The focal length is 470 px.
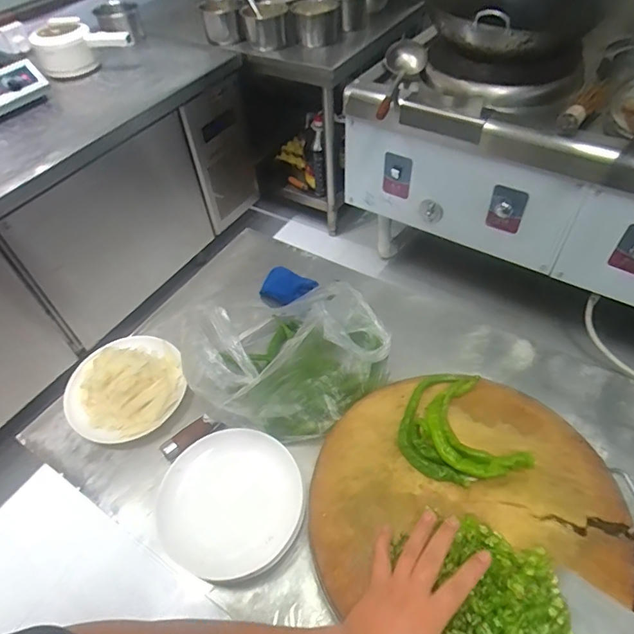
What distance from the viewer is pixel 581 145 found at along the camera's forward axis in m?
1.202

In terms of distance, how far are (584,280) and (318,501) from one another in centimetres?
122.6

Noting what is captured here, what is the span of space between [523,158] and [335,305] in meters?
0.910

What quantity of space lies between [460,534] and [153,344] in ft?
1.862

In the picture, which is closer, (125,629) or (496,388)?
(125,629)

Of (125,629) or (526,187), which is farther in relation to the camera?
(526,187)

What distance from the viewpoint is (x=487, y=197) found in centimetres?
142.6

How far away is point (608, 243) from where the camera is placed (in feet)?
4.238

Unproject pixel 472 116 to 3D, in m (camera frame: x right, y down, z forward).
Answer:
(0.433, -0.560, 1.298)

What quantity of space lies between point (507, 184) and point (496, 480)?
104.2 cm

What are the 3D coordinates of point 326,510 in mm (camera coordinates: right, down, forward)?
(12, 235, 564)

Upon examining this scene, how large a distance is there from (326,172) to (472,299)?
2.763ft

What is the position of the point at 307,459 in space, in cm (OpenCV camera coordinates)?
(-1.4, 21.3, 69.5)

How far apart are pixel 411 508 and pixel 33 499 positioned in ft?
4.805

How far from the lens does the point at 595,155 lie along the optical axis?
1208mm

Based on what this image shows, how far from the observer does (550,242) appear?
1.387 metres

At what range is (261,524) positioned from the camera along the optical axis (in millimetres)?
611

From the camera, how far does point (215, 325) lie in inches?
24.30

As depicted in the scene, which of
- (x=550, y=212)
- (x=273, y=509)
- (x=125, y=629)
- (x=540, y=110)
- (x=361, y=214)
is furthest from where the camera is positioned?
(x=361, y=214)

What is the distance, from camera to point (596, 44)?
4.888 feet

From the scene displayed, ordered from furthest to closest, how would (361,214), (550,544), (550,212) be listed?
(361,214) → (550,212) → (550,544)

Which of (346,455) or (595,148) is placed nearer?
(346,455)

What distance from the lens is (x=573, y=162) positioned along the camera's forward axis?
4.086ft
